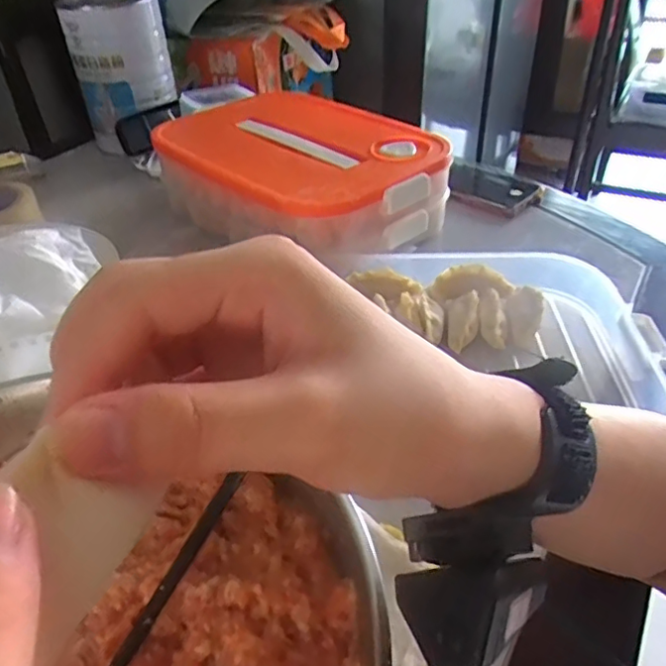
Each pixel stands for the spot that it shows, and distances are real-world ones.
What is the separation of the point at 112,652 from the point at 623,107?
6.693ft

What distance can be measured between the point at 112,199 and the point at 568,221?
1.860ft

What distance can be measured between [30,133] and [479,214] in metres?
0.823

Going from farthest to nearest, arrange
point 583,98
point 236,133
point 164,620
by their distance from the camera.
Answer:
1. point 583,98
2. point 236,133
3. point 164,620

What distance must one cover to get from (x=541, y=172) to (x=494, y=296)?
7.025ft

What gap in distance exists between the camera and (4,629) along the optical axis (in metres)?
0.093

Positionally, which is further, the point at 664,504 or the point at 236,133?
the point at 236,133

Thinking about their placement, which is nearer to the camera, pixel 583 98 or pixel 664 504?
pixel 664 504

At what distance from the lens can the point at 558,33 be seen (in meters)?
1.594

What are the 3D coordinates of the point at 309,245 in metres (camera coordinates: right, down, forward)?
(-0.021, -0.078, 0.522)

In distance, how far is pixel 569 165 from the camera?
7.230 feet

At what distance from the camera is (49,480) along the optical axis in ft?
0.394

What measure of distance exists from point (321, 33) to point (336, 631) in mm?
892

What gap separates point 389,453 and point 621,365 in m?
0.359

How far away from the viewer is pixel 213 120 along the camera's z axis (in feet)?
2.169

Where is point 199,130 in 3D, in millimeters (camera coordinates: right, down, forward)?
(-146, -222, 645)

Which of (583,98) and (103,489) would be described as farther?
(583,98)

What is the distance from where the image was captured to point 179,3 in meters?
0.876

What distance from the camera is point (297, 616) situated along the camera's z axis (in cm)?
25.4

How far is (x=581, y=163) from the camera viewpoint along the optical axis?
7.118 feet

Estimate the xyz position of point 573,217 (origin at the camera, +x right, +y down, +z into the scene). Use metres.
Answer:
(0.254, -0.122, 0.622)

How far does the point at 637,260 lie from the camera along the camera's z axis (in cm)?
56.6

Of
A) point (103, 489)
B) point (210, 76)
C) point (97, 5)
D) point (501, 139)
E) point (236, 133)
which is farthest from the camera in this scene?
point (501, 139)
